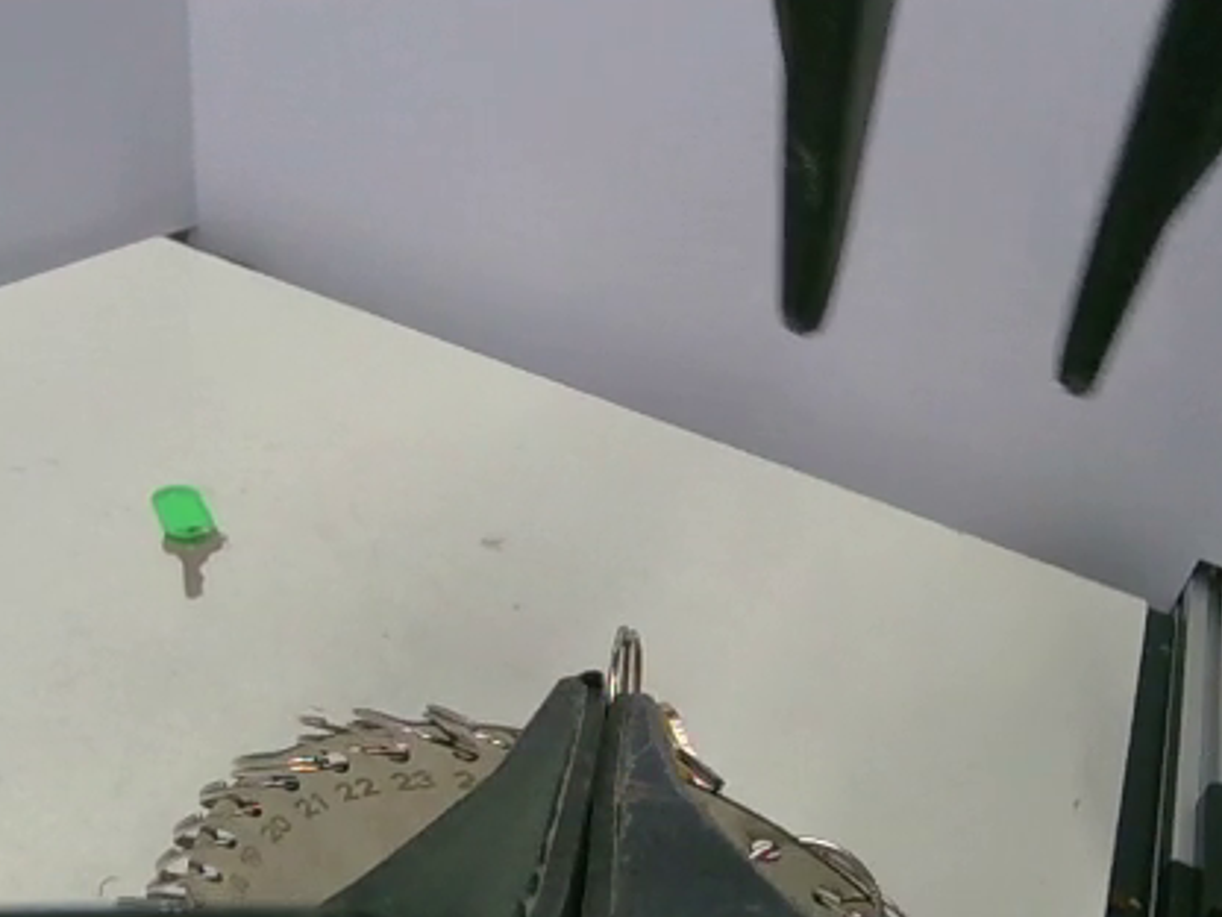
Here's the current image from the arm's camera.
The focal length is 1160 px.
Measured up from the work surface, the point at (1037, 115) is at 21.8 centimeters.
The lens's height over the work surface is 33.0 centimeters.
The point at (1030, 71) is 23.7 centimeters above the work surface.
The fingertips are 23.0 centimeters off the work surface.
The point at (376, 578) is 0.0 centimeters above the work surface.
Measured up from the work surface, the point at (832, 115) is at 29.7 centimeters.
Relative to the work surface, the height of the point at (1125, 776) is 0.0 centimeters.
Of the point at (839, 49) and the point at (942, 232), the point at (839, 49) is higher.
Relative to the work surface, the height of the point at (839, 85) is 30.1 centimeters.
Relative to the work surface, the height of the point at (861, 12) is 31.0 centimeters.
